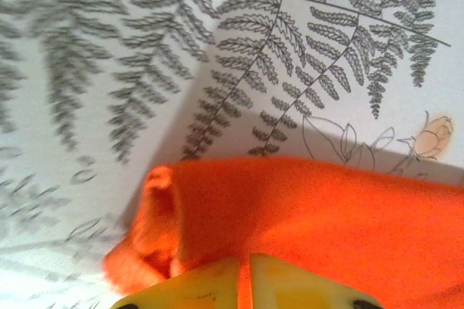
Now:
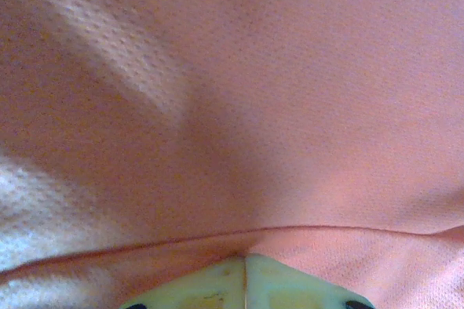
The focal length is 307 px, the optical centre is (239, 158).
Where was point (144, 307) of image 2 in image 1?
on the gripper
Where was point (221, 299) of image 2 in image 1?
on the gripper
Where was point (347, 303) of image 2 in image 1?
on the gripper
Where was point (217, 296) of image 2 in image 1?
on the gripper
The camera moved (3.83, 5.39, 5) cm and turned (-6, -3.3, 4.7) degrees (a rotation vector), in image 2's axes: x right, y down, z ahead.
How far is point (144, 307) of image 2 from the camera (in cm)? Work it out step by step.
Same point in image 1: it moves with the camera, so can't triangulate
Depth ≈ 6.3 cm
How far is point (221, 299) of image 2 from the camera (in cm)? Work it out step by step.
Same point in image 1: it moves with the camera, so can't triangulate
Depth ≈ 6.7 cm
